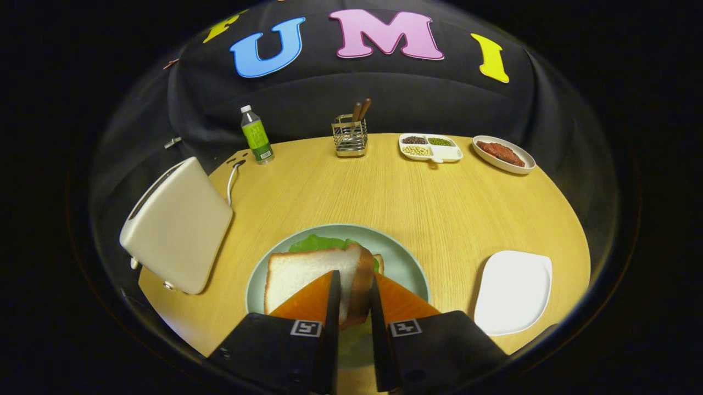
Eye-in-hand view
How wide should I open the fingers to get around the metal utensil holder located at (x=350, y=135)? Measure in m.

about 0.083 m

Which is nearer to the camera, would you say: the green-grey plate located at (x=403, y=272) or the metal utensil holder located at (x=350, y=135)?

the green-grey plate

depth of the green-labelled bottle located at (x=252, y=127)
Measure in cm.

about 40.2 cm

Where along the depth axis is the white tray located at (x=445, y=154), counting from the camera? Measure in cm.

about 38.5 cm

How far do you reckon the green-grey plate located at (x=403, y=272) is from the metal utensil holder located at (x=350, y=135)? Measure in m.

about 0.367 m

